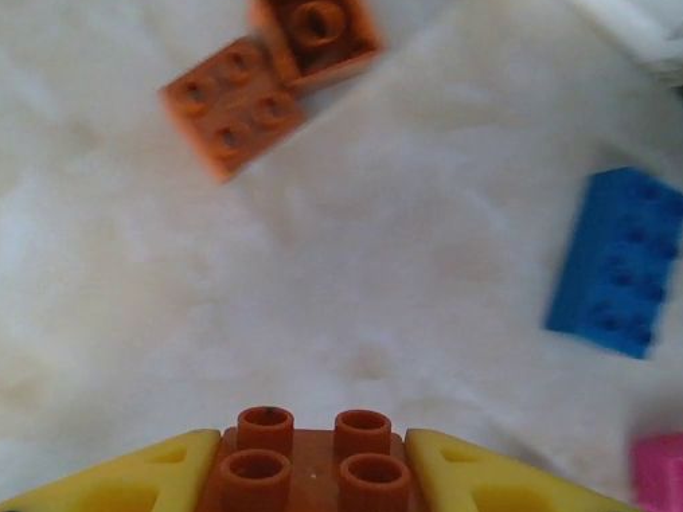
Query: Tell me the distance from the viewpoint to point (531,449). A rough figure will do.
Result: Maybe 20 cm.
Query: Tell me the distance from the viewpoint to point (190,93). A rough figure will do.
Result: Maybe 15 cm.
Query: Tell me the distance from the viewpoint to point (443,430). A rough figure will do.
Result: Maybe 19 cm.
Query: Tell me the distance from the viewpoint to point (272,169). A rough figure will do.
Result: Maybe 18 cm.
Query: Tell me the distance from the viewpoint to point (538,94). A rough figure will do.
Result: Maybe 21 cm.
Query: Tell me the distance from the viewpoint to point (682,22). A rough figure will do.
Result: Maybe 18 cm.
